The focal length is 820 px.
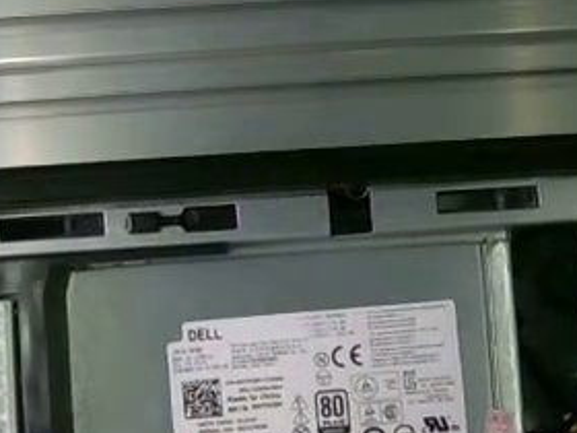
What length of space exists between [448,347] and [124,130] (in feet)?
0.708

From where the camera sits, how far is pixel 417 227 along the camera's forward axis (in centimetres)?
21.3

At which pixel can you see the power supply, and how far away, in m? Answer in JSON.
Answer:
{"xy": [110, 401], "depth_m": 0.208}

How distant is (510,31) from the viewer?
405 mm

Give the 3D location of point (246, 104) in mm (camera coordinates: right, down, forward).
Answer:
(-20, -52, 389)

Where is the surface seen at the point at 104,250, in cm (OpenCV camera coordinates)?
(-4.7, 0.9, 20.7)

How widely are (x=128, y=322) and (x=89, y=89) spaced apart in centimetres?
19.9

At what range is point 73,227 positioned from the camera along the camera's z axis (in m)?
0.205

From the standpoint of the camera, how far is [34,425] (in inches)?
7.74

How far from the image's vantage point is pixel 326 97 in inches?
15.44

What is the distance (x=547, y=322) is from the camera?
1.230 ft

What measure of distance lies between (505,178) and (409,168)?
26mm

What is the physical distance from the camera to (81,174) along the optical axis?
207mm

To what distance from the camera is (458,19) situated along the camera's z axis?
40.3 cm

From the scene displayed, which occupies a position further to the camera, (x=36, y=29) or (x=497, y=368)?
(x=36, y=29)

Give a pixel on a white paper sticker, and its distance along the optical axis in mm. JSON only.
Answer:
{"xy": [328, 394], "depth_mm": 214}

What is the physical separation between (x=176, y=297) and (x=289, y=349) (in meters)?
0.033

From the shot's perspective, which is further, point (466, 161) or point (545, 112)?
point (545, 112)
